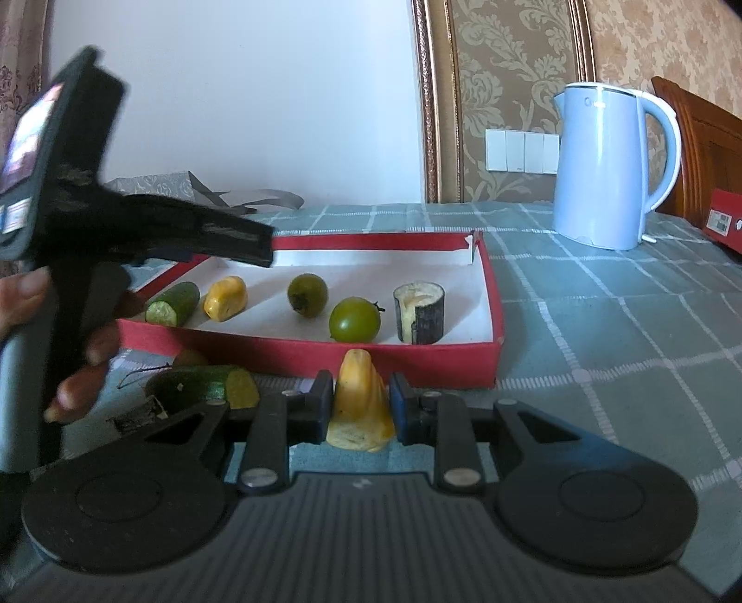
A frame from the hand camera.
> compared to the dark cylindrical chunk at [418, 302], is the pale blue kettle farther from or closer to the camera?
Farther.
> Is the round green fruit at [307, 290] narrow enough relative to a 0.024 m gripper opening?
No.
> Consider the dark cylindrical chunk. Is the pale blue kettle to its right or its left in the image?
Right.
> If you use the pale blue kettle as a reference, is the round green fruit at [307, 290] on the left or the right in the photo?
Left.
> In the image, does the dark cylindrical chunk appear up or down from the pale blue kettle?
Down.
